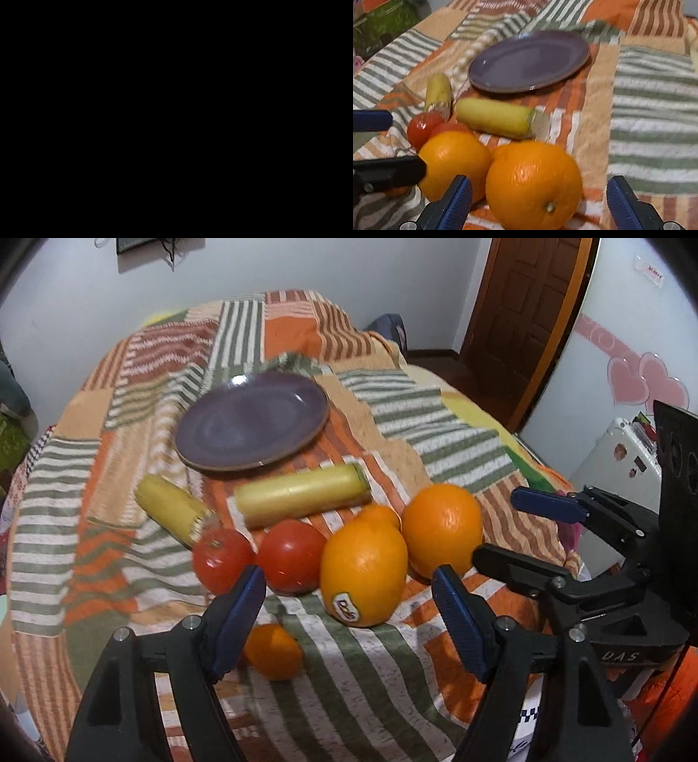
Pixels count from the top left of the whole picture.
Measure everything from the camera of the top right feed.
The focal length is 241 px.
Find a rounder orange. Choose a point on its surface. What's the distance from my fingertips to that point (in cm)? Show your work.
Where the fingertips would meet: at (540, 187), depth ≈ 12.9 cm
Rounder orange: at (534, 192), depth ≈ 14.0 cm
Forward = object depth - fingertip depth = 14.0 - 12.9 = 1.1 cm
Right of the fingertips ≈ -0.4 cm
Down from the fingertips ≈ 0.6 cm
Total distance = sqrt(forward^2 + right^2 + down^2) = sqrt(1.1^2 + (-0.4)^2 + 0.6^2) = 1.3 cm
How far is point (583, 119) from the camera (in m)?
0.242
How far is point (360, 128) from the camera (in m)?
0.156
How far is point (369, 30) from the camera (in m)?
1.195
